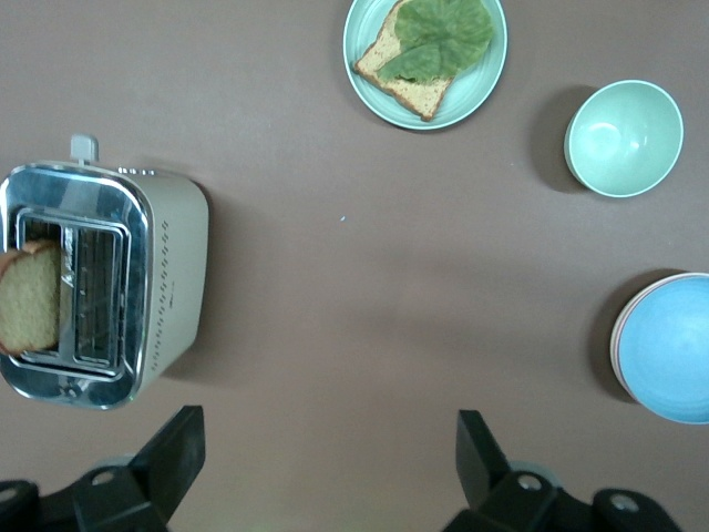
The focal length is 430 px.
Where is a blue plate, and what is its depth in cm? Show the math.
Pixel: (663, 331)
Endpoints: (663, 280), (663, 416)
Apparent size = 416 - 280 = 136 px
True size ≈ 19.2 cm
Depth = focal length * true size / apparent size = 430 * 19.2 / 136 = 60.7 cm
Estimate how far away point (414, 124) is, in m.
0.548
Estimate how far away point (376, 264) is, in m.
0.594
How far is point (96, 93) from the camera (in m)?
0.559
